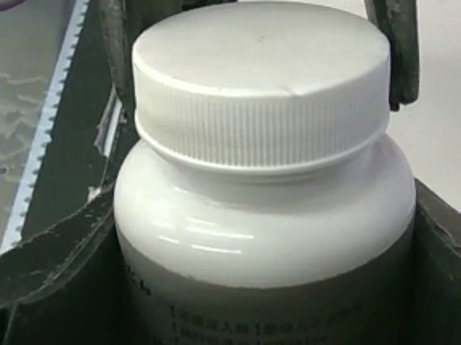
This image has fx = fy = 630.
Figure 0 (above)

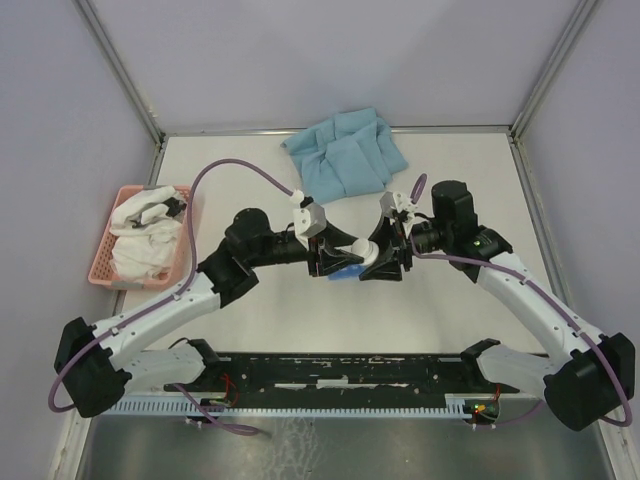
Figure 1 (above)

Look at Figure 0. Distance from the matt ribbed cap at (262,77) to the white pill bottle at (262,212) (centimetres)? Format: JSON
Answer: {"answer_cm": 1.9}
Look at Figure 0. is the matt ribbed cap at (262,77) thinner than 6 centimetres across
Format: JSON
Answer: {"answer": true}
